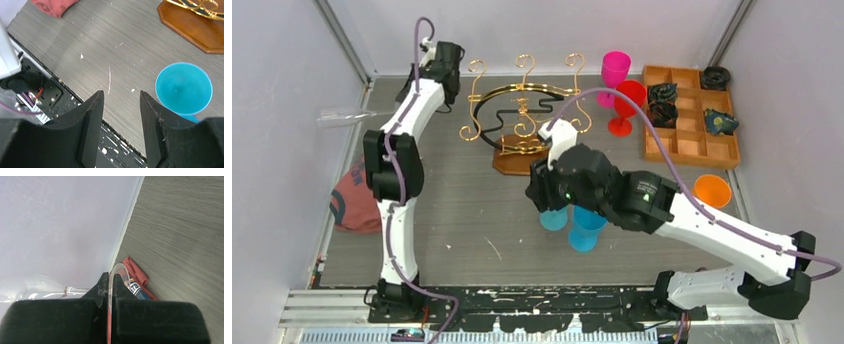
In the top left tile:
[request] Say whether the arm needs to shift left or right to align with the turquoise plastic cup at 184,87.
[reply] Pretty sure it's right.
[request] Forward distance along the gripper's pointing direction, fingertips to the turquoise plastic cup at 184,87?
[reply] About 4.3 in along the axis.
